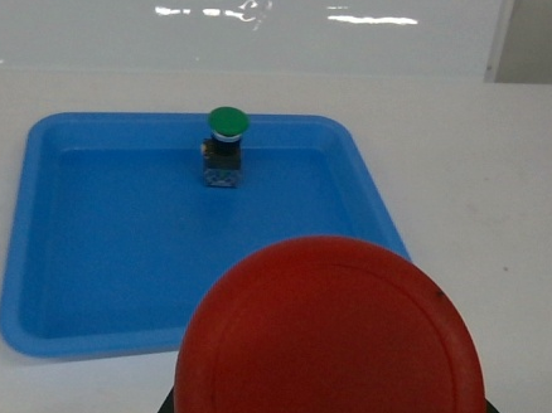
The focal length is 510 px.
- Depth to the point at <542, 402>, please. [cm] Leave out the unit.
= 42.2
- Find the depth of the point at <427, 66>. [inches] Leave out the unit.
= 30.1
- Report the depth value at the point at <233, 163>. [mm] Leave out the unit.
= 485
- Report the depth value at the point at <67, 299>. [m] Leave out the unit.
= 0.391
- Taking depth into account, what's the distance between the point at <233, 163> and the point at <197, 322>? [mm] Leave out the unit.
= 425
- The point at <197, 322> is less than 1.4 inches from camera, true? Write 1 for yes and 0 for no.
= 0
